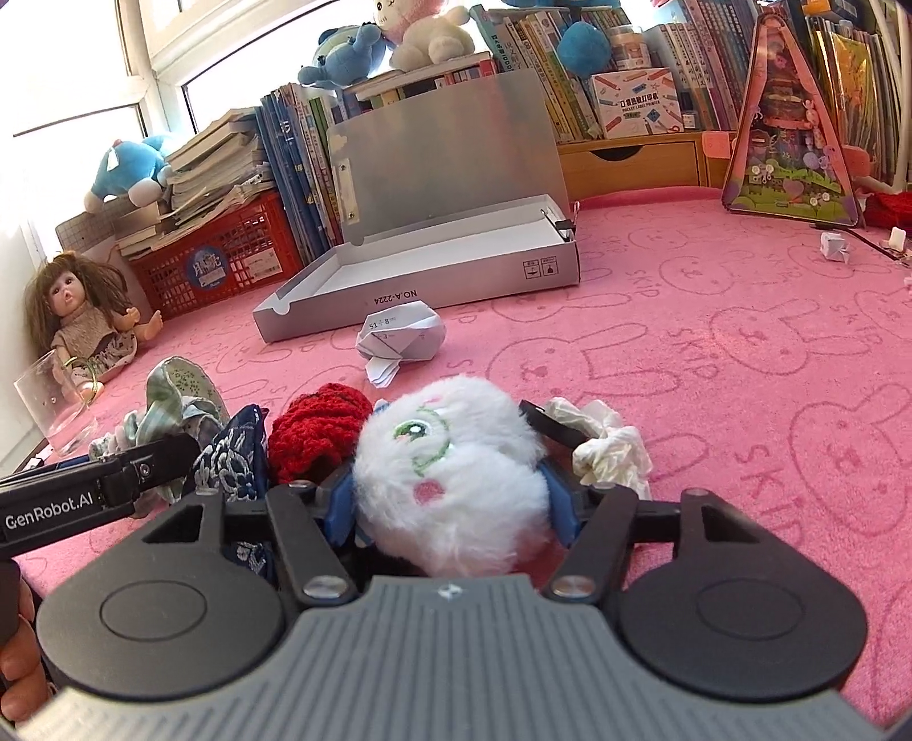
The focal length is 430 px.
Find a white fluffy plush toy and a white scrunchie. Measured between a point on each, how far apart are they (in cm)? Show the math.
White fluffy plush toy: pixel (450, 473), depth ~ 11.5 cm
White scrunchie: pixel (610, 445), depth ~ 12.7 cm
Gap across the image ~ 5.1 cm
Depth gap = 12.7 - 11.5 = 1.2 cm
Distance = sqrt(gap across the image**2 + depth gap**2) = sqrt(5.1**2 + 1.2**2) = 5.2 cm
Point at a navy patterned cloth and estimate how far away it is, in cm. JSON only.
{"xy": [233, 451], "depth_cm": 13.2}
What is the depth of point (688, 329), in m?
0.235
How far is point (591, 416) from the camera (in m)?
0.149
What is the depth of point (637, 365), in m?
0.220
